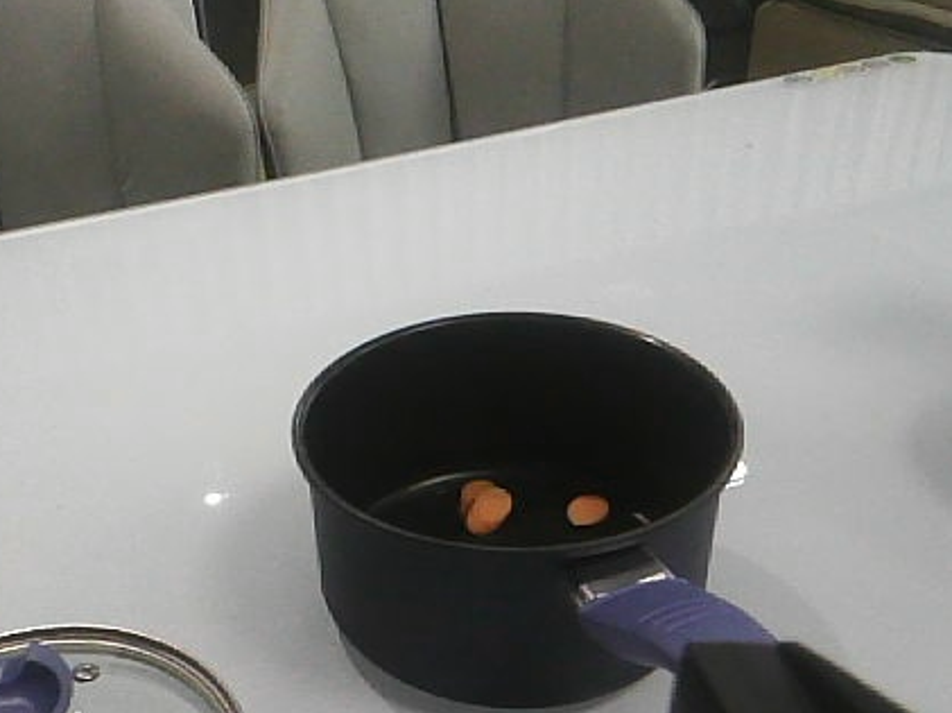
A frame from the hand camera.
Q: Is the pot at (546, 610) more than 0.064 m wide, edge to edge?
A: Yes.
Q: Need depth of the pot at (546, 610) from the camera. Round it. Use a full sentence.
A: The distance from the camera to the pot at (546, 610) is 0.37 m.
